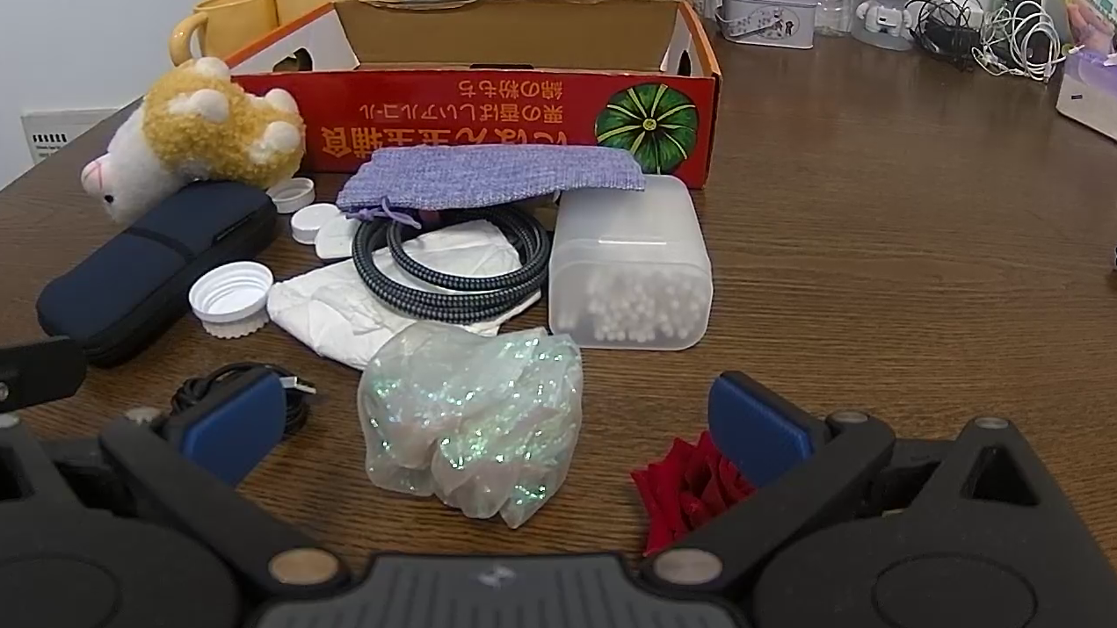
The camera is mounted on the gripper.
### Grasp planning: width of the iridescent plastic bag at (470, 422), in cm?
The iridescent plastic bag at (470, 422) measures 6.5 cm across.

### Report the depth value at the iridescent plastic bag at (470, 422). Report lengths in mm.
The camera is separated from the iridescent plastic bag at (470, 422) by 175 mm.

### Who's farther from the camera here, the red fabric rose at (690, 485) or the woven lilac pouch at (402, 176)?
Between the woven lilac pouch at (402, 176) and the red fabric rose at (690, 485), the one that lies farther from the camera is the woven lilac pouch.

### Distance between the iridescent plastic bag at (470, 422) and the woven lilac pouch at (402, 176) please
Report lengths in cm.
Taking depth into account, the iridescent plastic bag at (470, 422) and the woven lilac pouch at (402, 176) are 16.8 cm apart.

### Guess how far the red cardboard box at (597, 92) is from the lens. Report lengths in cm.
Along the camera's viewing axis, the red cardboard box at (597, 92) is 35.5 cm out.

